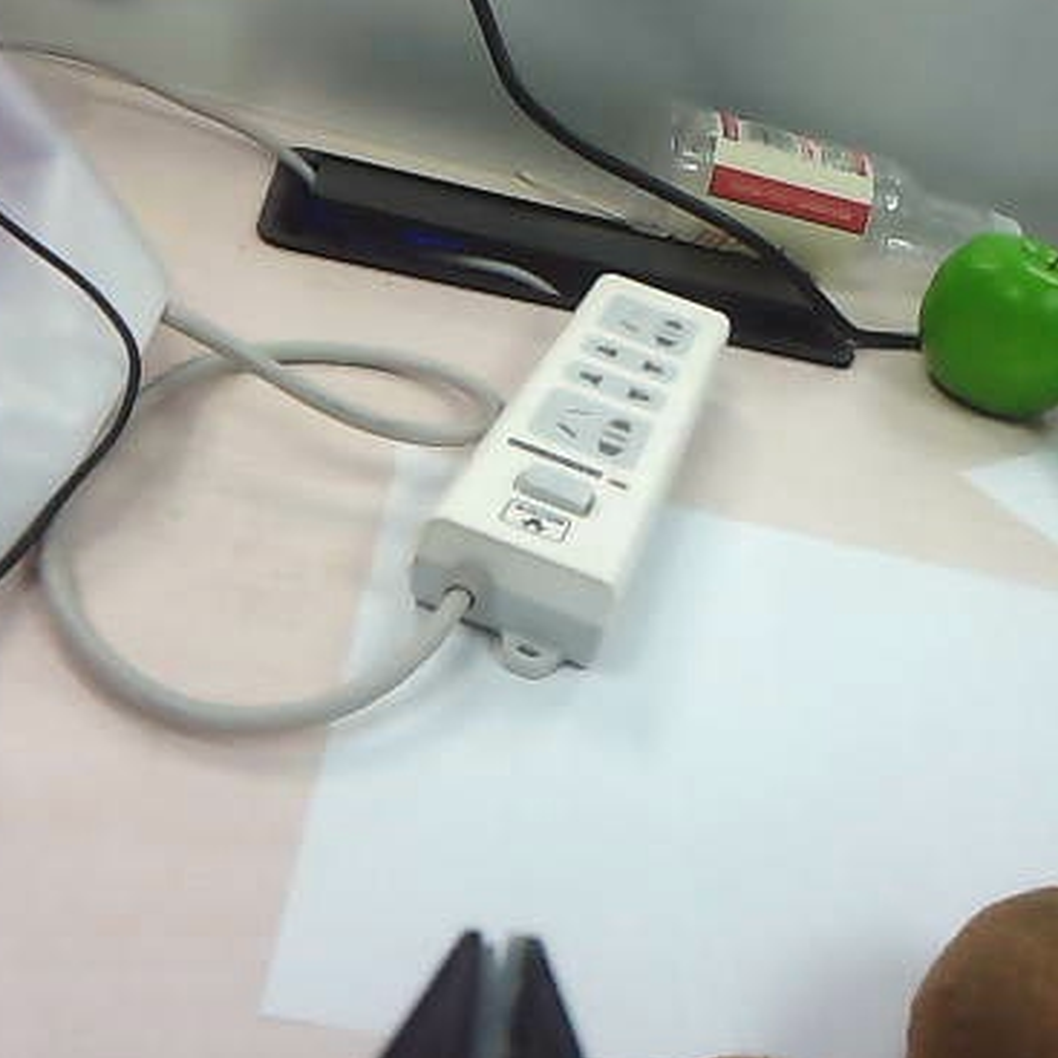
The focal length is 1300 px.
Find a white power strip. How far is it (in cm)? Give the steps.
Location: (578, 462)
Opposite edges: (492, 424), (662, 498)
Apparent span = √((662 - 492)² + (498 - 424)²) = 185 px
Physical span ≈ 5.5 cm
Distance from the camera = focal length · physical span / apparent span = 1300 · 5.5 / 185 = 38.6 cm
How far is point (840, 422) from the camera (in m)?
0.538
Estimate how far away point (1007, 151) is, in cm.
69.7
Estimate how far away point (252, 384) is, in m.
0.437
